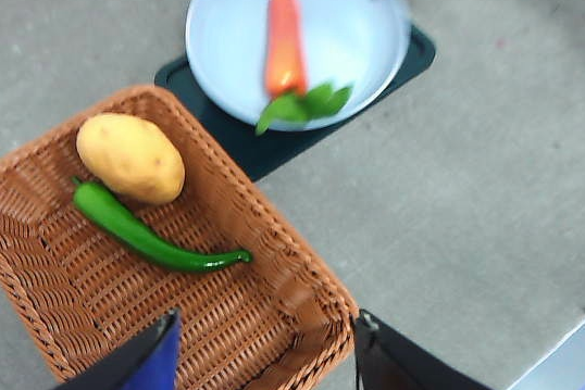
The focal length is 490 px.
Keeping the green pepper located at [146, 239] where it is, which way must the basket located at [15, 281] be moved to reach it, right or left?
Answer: Right.
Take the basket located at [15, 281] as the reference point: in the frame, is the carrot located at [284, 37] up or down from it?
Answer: Up.
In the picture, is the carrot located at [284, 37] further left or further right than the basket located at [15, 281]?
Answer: Right.
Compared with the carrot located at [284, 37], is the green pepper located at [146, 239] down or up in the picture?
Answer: Down.
